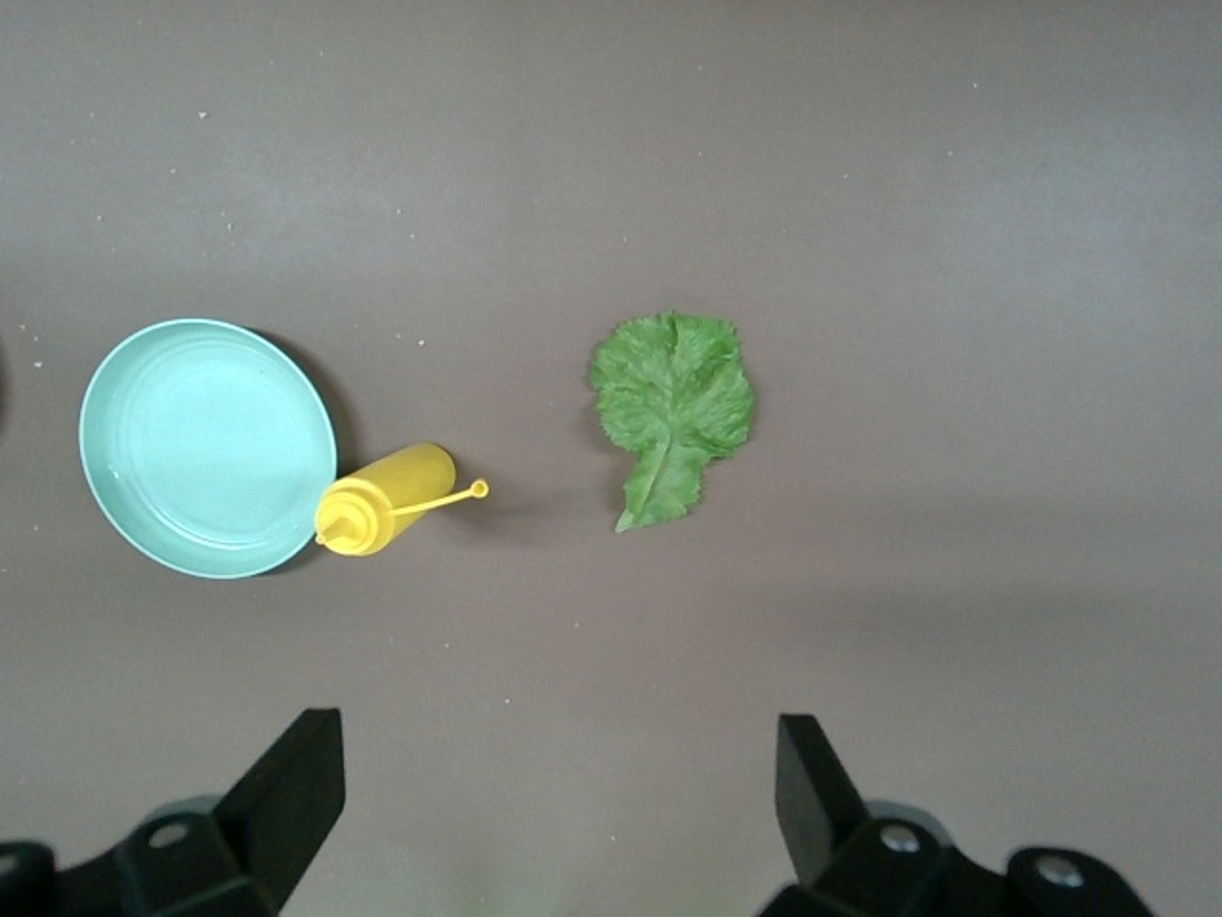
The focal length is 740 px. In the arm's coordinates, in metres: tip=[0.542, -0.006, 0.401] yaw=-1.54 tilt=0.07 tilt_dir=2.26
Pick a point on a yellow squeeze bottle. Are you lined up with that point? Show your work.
Yellow squeeze bottle: pixel (371, 505)
Going straight down, the gripper lands at: (627, 455)
Error right in the image: about -0.143 m
Error up in the image: about -0.006 m
Image right, in the arm's axes = (cos(yaw), sin(yaw)) = (cos(-1.54), sin(-1.54)) = (0.031, -1.000)
Image up, in the arm's axes = (-sin(yaw), cos(yaw)) = (1.000, 0.031)
Move = error right * image right + error up * image up = -0.143 * (0.031, -1.000) + (-0.006) * (1.000, 0.031) = (-0.010, 0.143) m
Goal = tip + move = (0.542, -0.006) + (-0.010, 0.143) = (0.532, 0.137) m
Distance to move = sqrt((-0.010)^2 + 0.143^2) = 0.143 m
Lined up (within 0.02 m)? 0.143 >= 0.02, so no
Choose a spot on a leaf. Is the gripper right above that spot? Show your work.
Leaf: pixel (676, 402)
Going straight down, the gripper lands at: (627, 455)
Error right in the image: about 0.037 m
Error up in the image: about 0.041 m
Image right, in the arm's axes = (cos(yaw), sin(yaw)) = (cos(-1.54), sin(-1.54)) = (0.031, -1.000)
Image up, in the arm's axes = (-sin(yaw), cos(yaw)) = (1.000, 0.031)
Move = error right * image right + error up * image up = 0.037 * (0.031, -1.000) + 0.041 * (1.000, 0.031) = (0.042, -0.036) m
Goal = tip + move = (0.542, -0.006) + (0.042, -0.036) = (0.584, -0.042) m
Distance to move = sqrt(0.042^2 + (-0.036)^2) = 0.055 m
Lined up (within 0.02 m)? 0.055 >= 0.02, so no
